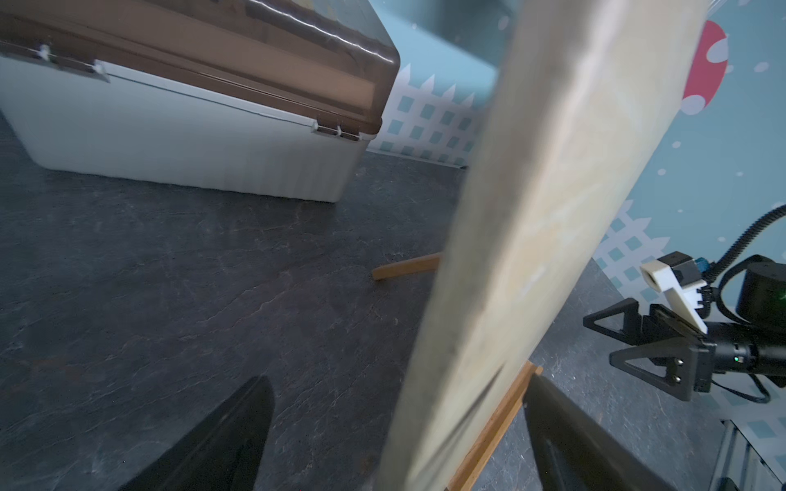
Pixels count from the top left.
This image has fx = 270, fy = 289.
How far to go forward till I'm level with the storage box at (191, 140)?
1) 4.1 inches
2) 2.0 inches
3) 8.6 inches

3) 8.6 inches

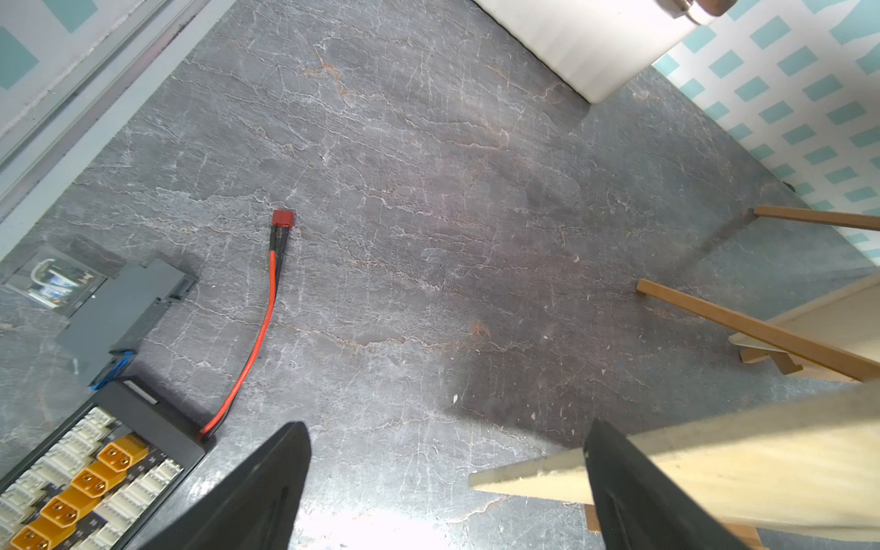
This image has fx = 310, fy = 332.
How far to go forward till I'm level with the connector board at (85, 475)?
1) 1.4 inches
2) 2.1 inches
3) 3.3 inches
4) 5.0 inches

1) 1.4 inches

